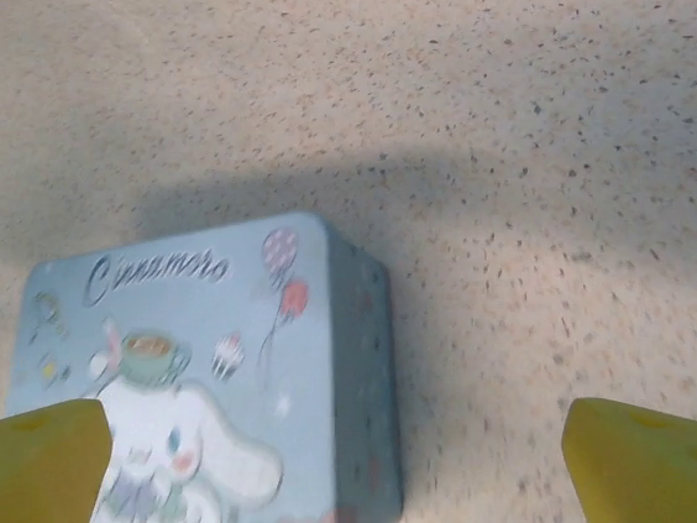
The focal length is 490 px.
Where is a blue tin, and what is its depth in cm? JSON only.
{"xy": [231, 346], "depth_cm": 17.9}
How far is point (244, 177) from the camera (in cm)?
29.8
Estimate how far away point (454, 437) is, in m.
0.209
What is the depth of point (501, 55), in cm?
24.4
